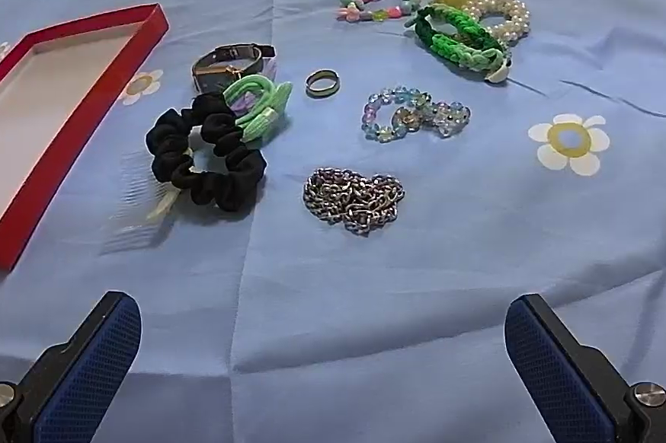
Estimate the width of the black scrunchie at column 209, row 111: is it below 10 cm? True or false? true
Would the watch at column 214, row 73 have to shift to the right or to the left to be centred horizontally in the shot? right
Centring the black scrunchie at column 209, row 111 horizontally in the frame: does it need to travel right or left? right
